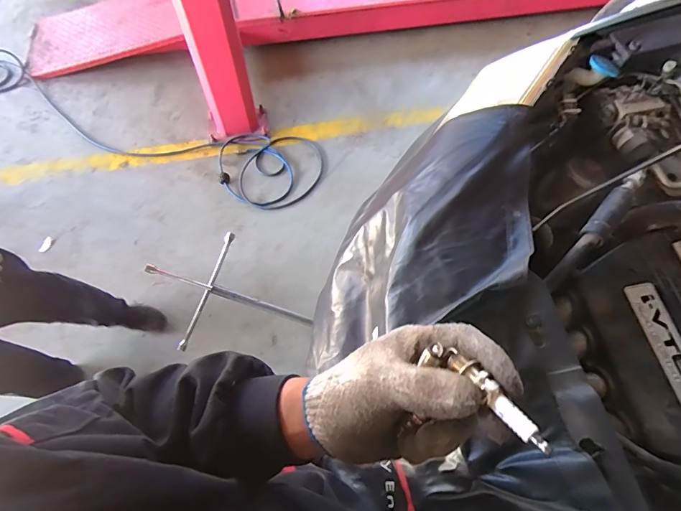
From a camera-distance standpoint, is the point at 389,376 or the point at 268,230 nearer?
the point at 389,376

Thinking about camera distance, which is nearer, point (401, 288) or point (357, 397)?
point (357, 397)

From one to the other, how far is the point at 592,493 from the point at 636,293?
0.389m

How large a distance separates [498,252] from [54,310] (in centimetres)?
134.1

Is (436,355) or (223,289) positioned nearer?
(436,355)

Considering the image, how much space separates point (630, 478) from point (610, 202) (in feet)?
1.482

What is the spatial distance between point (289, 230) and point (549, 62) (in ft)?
4.601

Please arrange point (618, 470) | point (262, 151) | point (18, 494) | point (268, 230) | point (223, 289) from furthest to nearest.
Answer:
point (262, 151)
point (268, 230)
point (223, 289)
point (618, 470)
point (18, 494)

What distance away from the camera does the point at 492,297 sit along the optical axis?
0.621 meters

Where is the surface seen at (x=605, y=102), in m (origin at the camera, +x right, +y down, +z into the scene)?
(0.547, -0.316, 0.843)

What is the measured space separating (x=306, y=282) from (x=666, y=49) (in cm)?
159.5

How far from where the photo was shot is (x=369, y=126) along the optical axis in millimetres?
2351

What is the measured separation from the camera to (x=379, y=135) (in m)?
2.350

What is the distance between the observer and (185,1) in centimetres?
164.4

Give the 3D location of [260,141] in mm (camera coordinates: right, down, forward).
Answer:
(-449, -642, 2290)

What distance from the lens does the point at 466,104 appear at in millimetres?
920

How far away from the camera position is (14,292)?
114.9cm

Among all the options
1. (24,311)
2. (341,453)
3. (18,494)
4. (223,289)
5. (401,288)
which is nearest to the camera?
(18,494)

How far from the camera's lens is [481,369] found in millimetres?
246

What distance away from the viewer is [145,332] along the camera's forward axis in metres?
1.760

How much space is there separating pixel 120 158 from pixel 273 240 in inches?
40.70

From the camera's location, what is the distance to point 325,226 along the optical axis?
206.4cm

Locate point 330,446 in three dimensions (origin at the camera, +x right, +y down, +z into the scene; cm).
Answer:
(-0.7, 13.6, 29.1)
